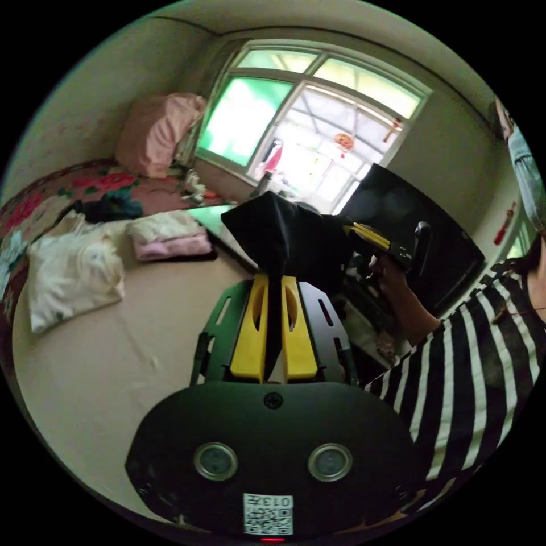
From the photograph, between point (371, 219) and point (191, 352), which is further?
point (371, 219)

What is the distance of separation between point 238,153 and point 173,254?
4.564 feet

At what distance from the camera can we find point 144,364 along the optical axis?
308 millimetres

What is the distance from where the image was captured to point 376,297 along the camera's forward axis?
951 millimetres

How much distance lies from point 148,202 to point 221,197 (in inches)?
27.24

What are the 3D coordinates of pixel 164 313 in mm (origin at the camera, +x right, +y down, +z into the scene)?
(-363, 117, 441)

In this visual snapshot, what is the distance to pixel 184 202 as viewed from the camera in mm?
1032

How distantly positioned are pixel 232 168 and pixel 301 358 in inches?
70.76

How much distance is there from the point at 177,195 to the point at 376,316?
175.7 cm

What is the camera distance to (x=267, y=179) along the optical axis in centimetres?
111.1

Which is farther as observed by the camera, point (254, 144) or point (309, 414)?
point (254, 144)

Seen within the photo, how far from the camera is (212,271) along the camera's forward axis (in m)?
0.668

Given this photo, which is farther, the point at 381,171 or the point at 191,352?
the point at 381,171

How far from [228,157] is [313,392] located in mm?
1925

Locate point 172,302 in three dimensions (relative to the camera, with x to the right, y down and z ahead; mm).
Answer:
(-353, 88, 481)

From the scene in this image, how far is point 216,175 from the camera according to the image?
1337 mm

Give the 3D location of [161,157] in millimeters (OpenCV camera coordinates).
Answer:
(-1124, -1183, 1058)

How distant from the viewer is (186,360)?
384mm

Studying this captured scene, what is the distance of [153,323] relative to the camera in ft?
1.307

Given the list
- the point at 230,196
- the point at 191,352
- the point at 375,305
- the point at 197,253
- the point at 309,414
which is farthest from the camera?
the point at 230,196

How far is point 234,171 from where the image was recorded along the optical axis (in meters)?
1.360

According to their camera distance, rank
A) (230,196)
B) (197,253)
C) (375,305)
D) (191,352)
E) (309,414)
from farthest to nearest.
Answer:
1. (230,196)
2. (375,305)
3. (197,253)
4. (191,352)
5. (309,414)

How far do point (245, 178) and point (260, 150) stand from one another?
32.0 centimetres
